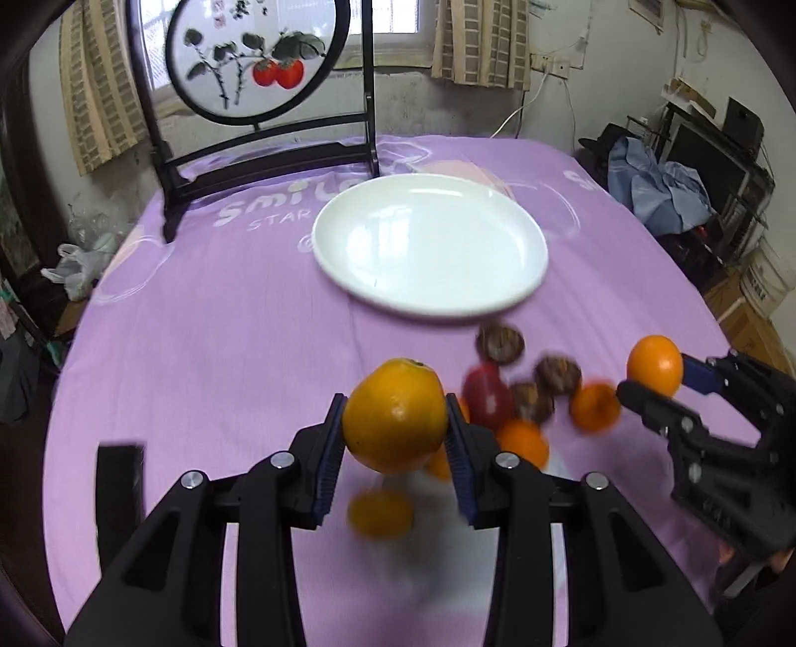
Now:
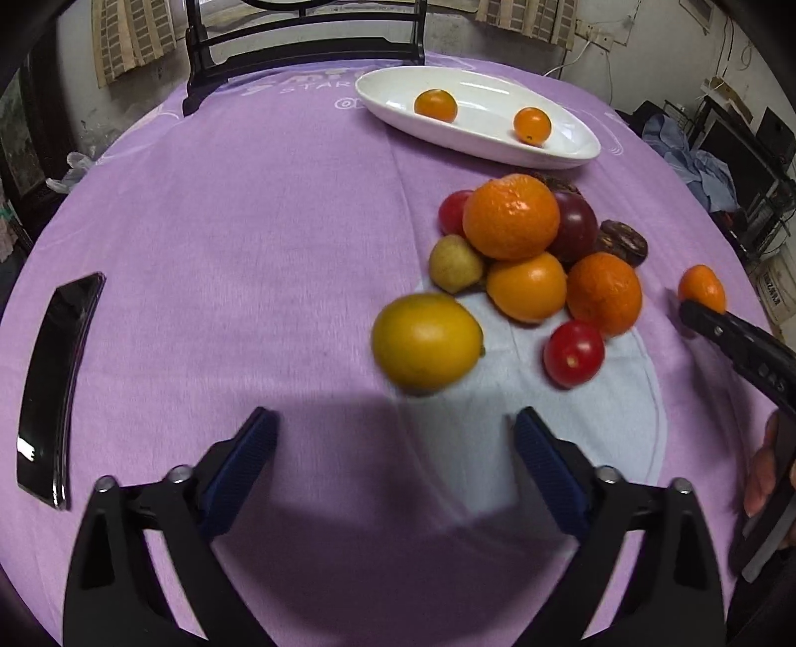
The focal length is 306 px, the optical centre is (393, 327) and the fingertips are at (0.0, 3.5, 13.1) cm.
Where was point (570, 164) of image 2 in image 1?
[508, 304]
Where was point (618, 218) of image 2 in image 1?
[559, 338]
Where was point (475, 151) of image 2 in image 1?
[418, 319]
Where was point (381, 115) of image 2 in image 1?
[336, 282]
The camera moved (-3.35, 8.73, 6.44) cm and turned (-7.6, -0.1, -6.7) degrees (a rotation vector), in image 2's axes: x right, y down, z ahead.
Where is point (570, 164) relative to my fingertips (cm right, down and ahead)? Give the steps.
Match in image 1: (508, 304)
Lens distortion: too large to triangulate
Depth: about 19.0 cm
Right of the camera: about 14.2 cm
Down from the camera: about -13.0 cm
Offset = (right, down, depth) - fingertips = (14.2, -13.0, 19.0) - (0.0, 3.5, 13.1) = (14.2, -16.5, 5.9) cm
Would closing now pinch that exact spot? no
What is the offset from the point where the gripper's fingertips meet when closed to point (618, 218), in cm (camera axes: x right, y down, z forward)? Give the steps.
Match in image 1: (559, 338)
Lens distortion: too large to triangulate
Depth: about 20.4 cm
Right of the camera: about 19.8 cm
Down from the camera: about -9.6 cm
Offset = (right, down, depth) - fingertips = (19.8, -9.6, 20.4) - (0.0, 3.5, 13.1) = (19.8, -13.1, 7.3) cm
Would closing now pinch that exact spot? no
